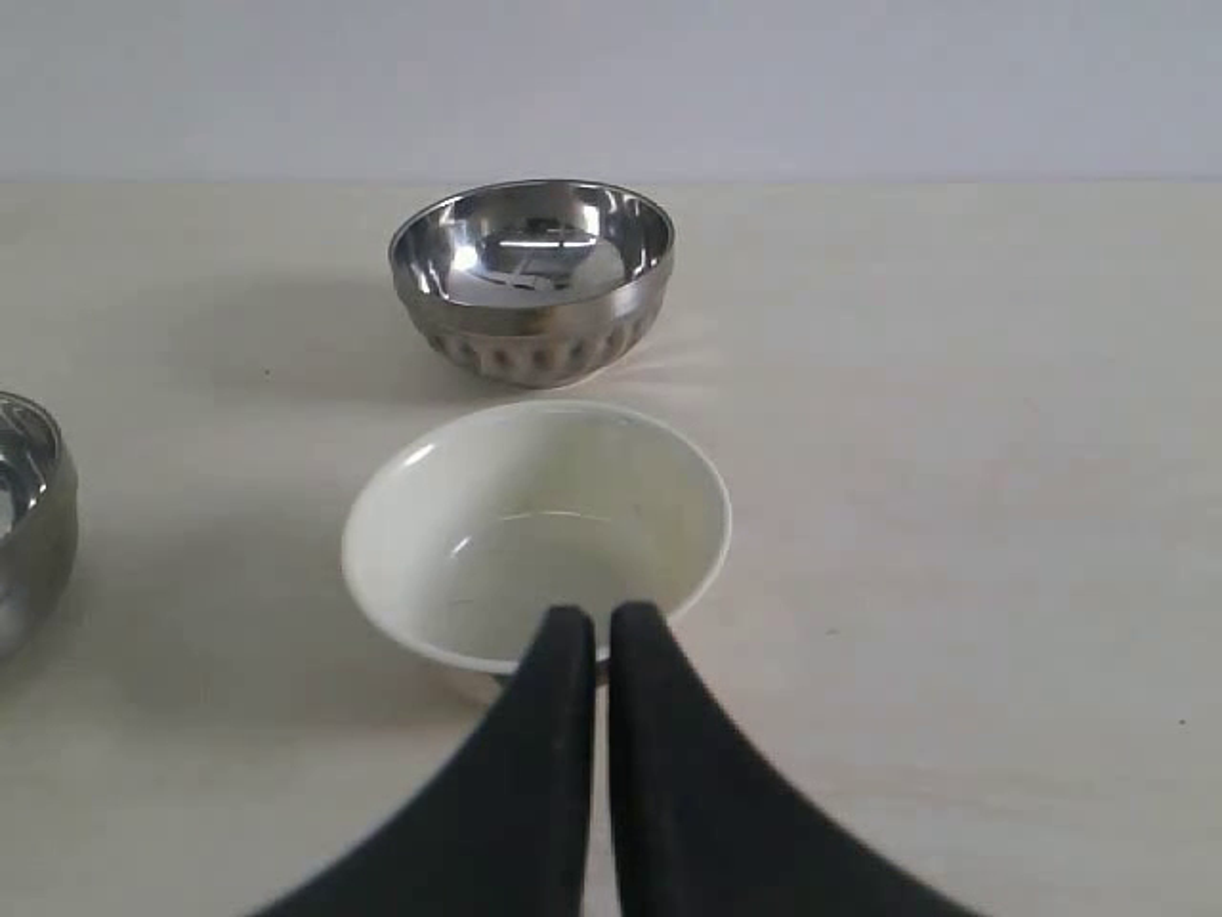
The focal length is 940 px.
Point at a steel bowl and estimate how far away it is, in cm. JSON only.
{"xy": [531, 281], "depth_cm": 49.3}
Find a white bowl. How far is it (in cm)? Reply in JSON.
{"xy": [527, 507], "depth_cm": 37.7}
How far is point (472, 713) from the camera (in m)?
0.313
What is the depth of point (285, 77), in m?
0.659
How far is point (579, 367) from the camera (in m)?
0.442
